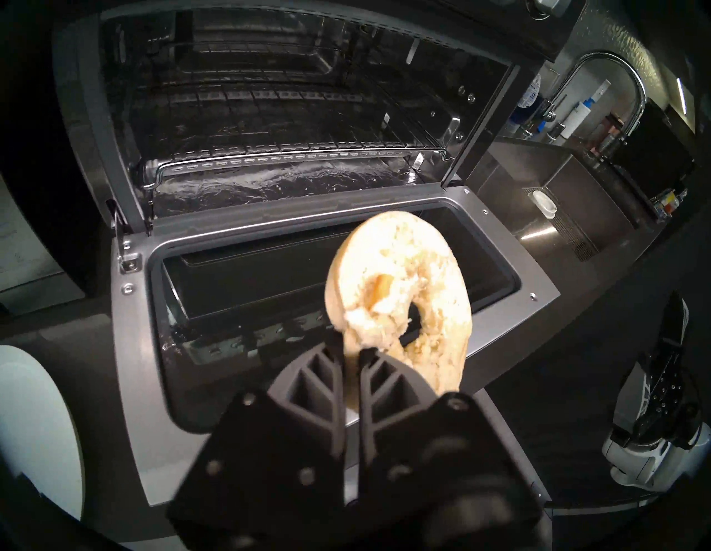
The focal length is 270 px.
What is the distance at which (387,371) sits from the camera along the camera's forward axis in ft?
0.305

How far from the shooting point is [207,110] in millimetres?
315

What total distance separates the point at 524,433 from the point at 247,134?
4.690ft

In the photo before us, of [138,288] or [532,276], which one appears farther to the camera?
[532,276]

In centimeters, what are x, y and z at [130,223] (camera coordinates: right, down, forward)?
(-16.9, -3.8, 18.1)

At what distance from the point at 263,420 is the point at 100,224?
311mm

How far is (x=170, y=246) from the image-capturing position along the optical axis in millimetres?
195

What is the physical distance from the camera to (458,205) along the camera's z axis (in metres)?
0.331

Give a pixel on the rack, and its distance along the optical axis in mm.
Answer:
(293, 148), 290 mm

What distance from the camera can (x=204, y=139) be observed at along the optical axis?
290 millimetres

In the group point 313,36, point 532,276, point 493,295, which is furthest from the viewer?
point 313,36

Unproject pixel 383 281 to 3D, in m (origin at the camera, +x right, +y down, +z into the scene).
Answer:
(0.013, 0.004, 0.122)

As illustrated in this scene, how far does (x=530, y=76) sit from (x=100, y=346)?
0.483 metres

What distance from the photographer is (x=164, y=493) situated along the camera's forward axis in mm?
108

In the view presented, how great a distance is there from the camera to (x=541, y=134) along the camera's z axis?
2.771 ft

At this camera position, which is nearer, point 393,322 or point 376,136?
point 393,322

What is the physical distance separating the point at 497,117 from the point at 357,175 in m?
0.173

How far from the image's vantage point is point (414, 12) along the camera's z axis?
0.147 m
